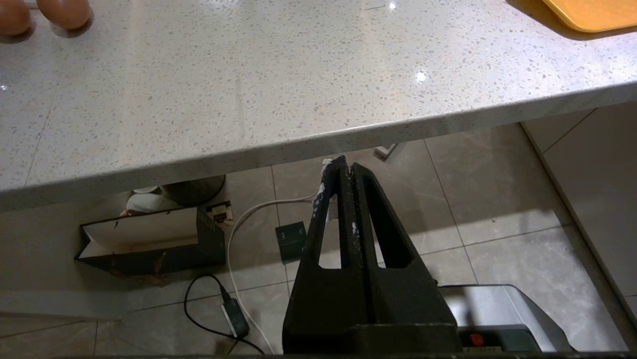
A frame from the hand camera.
- Determine whether point 44,335 or point 158,45 is closer to the camera.
- Point 158,45
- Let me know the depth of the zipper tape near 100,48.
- I don't see any zipper tape in this image.
- Is the tiled floor near 497,199 farther from the camera than point 203,75?
- Yes
